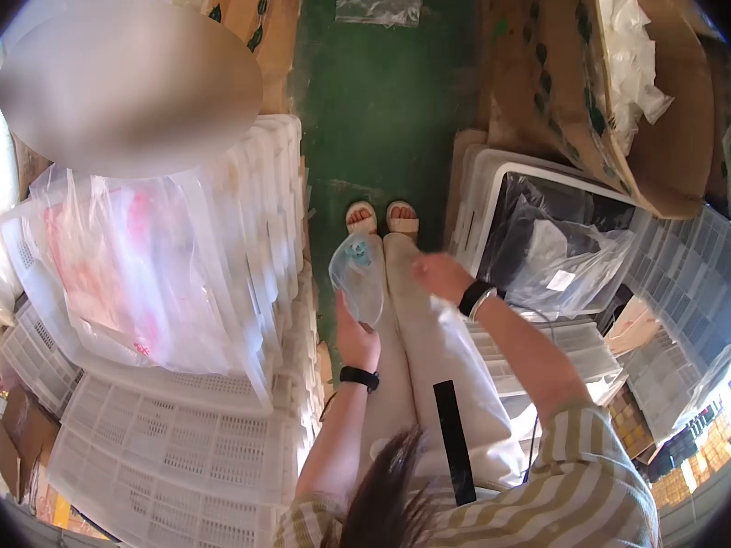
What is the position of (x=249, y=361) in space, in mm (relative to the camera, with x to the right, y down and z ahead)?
(-151, 114, 331)

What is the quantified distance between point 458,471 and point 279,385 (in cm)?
36.3

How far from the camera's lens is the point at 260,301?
0.392 meters

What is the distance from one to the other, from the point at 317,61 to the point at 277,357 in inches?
29.67

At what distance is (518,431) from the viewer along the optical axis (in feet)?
1.472

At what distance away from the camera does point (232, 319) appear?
271mm

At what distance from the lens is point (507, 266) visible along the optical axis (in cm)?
50.4

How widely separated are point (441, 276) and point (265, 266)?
0.865 ft

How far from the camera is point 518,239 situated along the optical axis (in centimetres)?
46.5

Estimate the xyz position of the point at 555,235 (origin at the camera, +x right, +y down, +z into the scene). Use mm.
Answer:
(337, -67, 412)

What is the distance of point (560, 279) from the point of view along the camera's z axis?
0.475m

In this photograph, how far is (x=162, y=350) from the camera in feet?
0.800

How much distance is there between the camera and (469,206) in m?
0.627

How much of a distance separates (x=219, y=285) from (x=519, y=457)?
50.2 cm

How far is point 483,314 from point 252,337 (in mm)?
309

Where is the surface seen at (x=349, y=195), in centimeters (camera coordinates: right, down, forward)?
(-4.9, -24.6, 85.8)

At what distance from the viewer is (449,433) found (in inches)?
13.85

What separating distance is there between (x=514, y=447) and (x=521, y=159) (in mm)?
569
